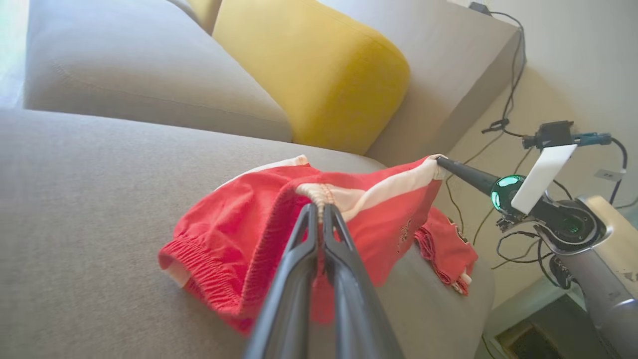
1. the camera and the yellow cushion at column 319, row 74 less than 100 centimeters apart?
Yes
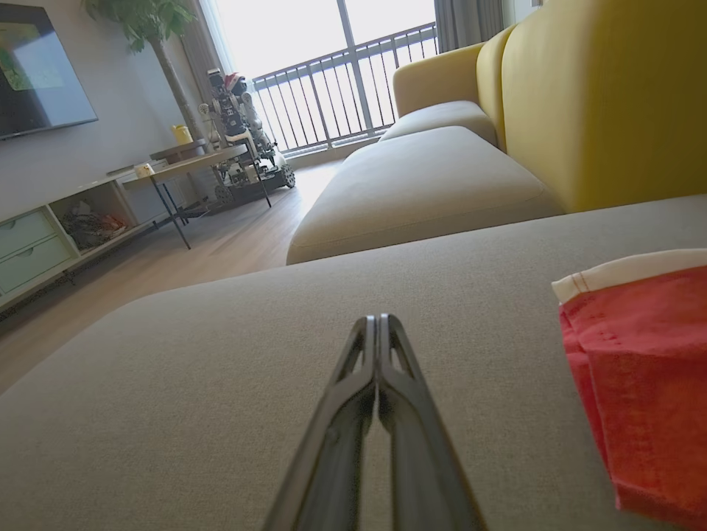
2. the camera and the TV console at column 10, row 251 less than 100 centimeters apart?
No
